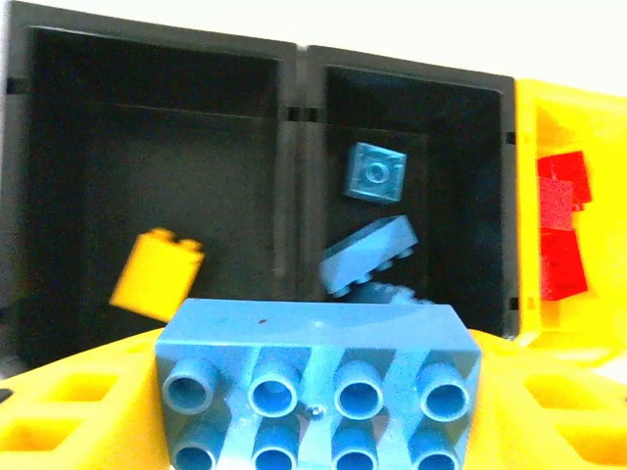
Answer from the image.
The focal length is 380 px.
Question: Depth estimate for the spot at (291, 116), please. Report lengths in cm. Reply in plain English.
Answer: Relative to the camera, the spot at (291, 116) sits at a depth of 17.6 cm.

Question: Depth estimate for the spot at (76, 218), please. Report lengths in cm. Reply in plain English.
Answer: Relative to the camera, the spot at (76, 218) sits at a depth of 20.7 cm.

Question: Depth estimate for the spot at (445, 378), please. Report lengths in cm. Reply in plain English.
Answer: Relative to the camera, the spot at (445, 378) sits at a depth of 7.1 cm.

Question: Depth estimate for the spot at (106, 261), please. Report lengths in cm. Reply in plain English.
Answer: Relative to the camera, the spot at (106, 261) sits at a depth of 22.2 cm.

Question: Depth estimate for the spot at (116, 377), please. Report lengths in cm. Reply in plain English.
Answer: Relative to the camera, the spot at (116, 377) sits at a depth of 6.9 cm.

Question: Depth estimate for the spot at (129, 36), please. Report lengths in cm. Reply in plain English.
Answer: Relative to the camera, the spot at (129, 36) sits at a depth of 16.1 cm.

